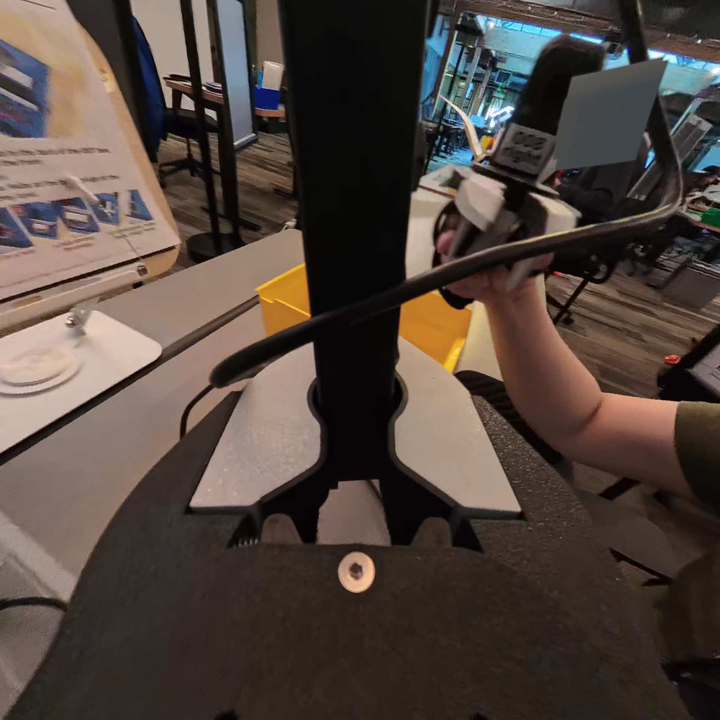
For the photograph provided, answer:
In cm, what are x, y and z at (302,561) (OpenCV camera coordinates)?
(-1.0, 3.4, 5.1)

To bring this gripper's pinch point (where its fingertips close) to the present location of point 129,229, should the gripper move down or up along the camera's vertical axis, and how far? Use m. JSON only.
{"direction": "up", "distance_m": 0.133}

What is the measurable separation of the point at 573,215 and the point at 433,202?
1326mm

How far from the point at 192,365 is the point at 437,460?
43.7 cm

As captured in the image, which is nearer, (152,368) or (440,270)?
(440,270)

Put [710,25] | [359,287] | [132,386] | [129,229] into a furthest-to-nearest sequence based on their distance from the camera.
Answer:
[710,25], [132,386], [129,229], [359,287]

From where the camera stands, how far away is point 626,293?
319.6 centimetres

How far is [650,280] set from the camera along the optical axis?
3.683 meters

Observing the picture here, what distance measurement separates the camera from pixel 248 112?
87.3 cm

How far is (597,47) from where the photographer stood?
0.655 feet

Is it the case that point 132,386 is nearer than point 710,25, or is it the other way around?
point 132,386

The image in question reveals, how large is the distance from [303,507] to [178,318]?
0.518 m

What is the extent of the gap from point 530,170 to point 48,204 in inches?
16.77

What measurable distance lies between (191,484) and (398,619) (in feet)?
0.161

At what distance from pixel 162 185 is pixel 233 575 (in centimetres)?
368.7

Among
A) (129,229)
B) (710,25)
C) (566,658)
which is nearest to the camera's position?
(566,658)

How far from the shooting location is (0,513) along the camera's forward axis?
0.864 feet

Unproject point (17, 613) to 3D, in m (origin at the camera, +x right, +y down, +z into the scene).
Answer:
(-0.252, 0.187, 0.222)

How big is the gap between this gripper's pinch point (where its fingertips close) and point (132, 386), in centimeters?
37.6

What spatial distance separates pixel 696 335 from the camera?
2760 mm

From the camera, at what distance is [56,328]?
1.374 ft

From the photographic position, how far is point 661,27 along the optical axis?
149.36 inches

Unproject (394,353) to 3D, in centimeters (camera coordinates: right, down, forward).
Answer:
(0.9, -0.2, 7.9)

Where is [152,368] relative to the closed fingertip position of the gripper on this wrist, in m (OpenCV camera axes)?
(-0.281, 0.019, 0.268)

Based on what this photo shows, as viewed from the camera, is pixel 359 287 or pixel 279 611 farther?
pixel 359 287

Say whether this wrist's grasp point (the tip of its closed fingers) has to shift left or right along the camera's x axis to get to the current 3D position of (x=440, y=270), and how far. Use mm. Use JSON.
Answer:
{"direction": "right", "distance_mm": 20}

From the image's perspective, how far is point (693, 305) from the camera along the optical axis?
10.661ft
